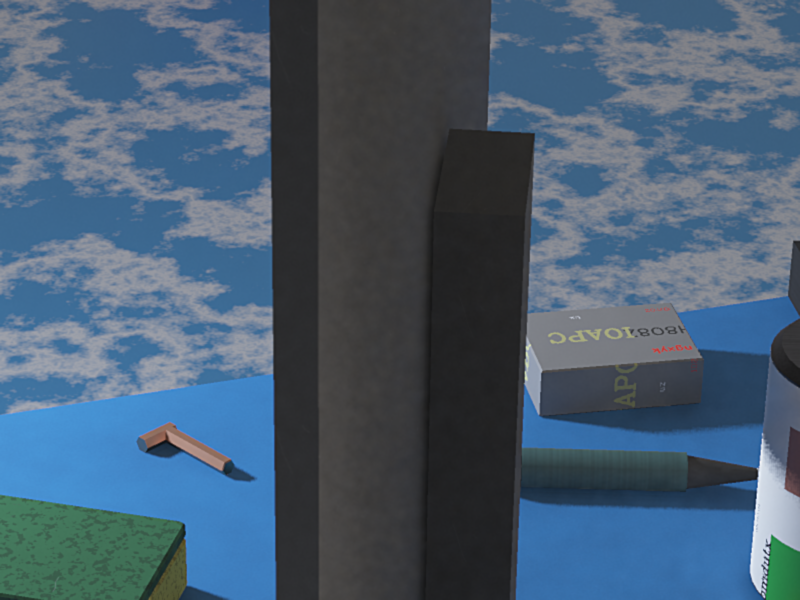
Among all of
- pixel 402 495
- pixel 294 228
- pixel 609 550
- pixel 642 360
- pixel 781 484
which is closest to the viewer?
pixel 294 228

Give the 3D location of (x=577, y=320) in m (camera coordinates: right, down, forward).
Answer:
(0.081, 0.009, 1.196)

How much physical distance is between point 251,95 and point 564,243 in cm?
50.5

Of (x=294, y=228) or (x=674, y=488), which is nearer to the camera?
(x=294, y=228)

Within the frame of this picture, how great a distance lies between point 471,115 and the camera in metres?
0.906

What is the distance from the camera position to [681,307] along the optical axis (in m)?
2.588

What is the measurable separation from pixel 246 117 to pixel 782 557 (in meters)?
2.011

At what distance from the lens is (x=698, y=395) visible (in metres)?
1.175

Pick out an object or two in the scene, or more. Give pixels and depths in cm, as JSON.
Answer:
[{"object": "marker", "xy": [626, 470], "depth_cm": 110.2}, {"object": "box", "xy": [611, 360], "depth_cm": 116.3}]

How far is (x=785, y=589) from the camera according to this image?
1.021m

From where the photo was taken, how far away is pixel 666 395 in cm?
117.2

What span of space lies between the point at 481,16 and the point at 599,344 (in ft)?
0.905

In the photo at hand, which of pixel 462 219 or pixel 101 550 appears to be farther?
pixel 101 550

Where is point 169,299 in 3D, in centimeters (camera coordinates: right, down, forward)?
(-22.9, -0.1, 258.8)

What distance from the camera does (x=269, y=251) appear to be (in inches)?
105.63

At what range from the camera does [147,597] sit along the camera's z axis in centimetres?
99.1

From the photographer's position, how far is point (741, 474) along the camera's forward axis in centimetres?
110.6

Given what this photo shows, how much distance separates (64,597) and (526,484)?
0.724 ft
